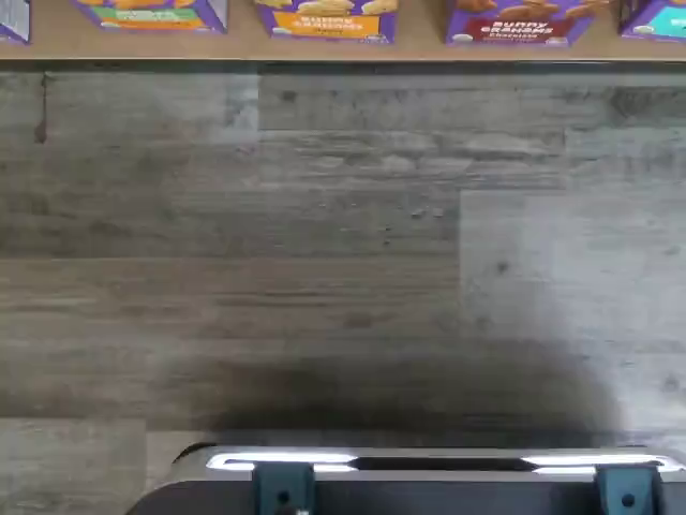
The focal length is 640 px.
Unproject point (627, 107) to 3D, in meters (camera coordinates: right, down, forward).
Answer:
(0.332, -0.194, 0.785)

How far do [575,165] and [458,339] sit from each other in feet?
0.831

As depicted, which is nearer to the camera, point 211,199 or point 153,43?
point 153,43

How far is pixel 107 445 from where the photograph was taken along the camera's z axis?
802 millimetres

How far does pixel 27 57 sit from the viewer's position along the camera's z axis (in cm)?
73.2

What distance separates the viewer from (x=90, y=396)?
80.2cm

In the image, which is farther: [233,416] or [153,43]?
[233,416]

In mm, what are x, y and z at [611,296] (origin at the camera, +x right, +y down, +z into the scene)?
(314, 33, 787)

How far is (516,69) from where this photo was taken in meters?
0.788

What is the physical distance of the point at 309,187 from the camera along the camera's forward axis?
79.4 cm

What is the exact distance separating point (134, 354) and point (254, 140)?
303 millimetres

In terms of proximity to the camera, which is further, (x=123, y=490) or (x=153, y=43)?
(x=123, y=490)

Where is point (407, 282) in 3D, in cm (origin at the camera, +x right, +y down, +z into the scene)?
(6.8, 1.6, 79.2)

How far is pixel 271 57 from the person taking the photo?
0.727m

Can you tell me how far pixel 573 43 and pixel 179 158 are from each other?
0.473 meters

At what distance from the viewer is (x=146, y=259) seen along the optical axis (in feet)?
2.622

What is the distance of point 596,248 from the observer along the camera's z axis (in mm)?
787

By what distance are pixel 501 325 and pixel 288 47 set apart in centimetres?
41.0

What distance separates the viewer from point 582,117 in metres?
0.786

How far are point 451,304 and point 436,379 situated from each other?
0.308 feet

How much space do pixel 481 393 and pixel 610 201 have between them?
0.917 ft
